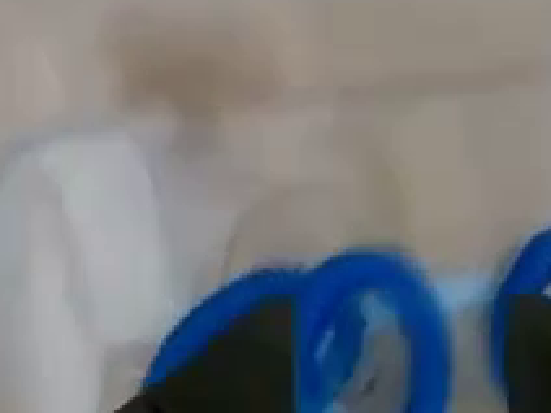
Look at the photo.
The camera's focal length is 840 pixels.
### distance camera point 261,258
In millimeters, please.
Depth: 232mm.

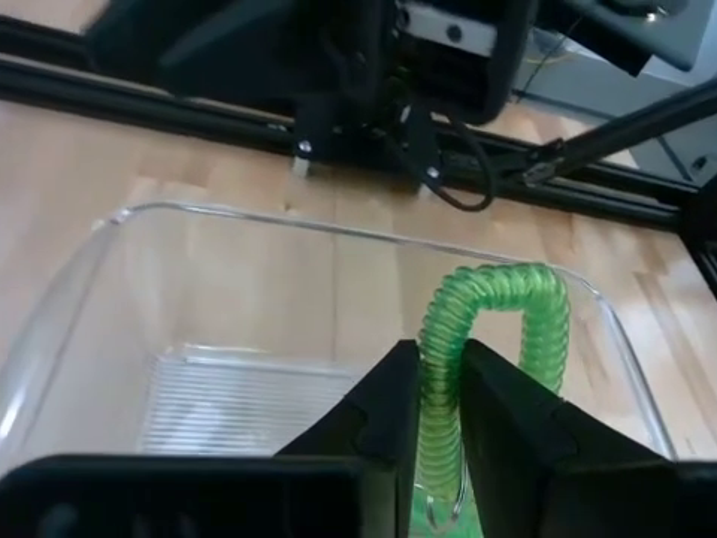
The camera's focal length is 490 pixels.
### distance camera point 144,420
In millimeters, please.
Depth: 248mm.

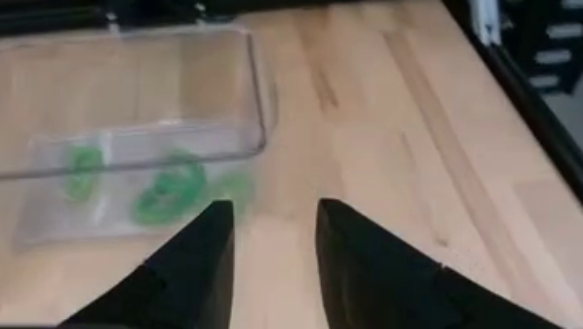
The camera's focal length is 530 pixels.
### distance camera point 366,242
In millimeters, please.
Depth: 87mm.

